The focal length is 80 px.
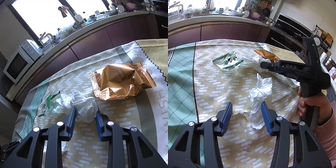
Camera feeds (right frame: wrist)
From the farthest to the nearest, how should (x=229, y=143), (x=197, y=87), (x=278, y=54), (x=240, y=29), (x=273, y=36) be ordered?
(x=273, y=36), (x=240, y=29), (x=278, y=54), (x=197, y=87), (x=229, y=143)

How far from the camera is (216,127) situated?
6.5cm

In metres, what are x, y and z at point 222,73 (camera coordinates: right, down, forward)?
(-0.068, -0.023, 0.173)

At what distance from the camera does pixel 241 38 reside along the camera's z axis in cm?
90.3

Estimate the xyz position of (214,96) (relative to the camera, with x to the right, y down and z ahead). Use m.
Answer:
(-0.068, 0.023, 0.131)

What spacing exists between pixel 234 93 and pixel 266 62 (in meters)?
0.115

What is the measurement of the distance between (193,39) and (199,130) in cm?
59.1

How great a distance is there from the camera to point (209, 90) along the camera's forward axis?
13.4 centimetres

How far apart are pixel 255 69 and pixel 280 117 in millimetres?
154

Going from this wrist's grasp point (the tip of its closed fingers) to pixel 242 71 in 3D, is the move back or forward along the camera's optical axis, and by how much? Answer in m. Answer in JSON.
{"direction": "forward", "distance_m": 0.064}

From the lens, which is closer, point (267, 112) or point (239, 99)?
point (267, 112)

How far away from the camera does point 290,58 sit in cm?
44.0

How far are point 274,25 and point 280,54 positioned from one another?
5.119ft

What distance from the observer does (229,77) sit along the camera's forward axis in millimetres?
172

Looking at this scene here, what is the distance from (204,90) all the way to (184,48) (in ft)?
0.641

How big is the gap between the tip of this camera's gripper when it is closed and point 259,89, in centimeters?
3.7

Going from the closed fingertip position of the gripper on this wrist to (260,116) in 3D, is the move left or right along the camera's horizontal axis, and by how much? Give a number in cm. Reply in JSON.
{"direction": "right", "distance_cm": 2.4}

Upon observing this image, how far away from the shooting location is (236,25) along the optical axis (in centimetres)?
65.1

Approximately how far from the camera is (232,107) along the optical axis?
0.121m

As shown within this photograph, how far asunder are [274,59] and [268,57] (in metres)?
0.026

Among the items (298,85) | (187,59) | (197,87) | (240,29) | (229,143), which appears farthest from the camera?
(240,29)

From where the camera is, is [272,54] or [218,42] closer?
[218,42]

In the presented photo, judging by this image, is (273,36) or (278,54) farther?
(273,36)

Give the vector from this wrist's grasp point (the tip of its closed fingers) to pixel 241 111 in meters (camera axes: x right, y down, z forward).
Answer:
(-0.008, 0.013, -0.003)

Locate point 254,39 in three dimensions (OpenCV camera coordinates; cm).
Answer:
(4.7, -77.1, 121.8)

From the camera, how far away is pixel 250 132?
0.110 m

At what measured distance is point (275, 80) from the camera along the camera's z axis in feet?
0.749
